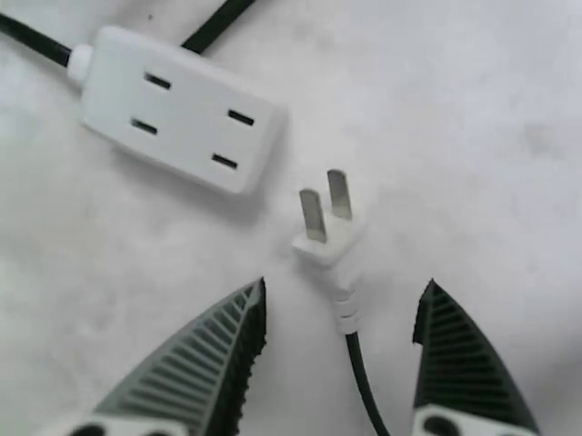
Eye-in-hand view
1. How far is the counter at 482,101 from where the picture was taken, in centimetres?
12.5 cm
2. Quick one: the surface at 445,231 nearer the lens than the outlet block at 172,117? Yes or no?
No
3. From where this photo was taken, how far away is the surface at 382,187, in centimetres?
13.3 cm
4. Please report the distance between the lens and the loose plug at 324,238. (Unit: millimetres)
133 mm
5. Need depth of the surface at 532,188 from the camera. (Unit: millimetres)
133 mm
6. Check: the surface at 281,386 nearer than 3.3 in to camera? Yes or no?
No
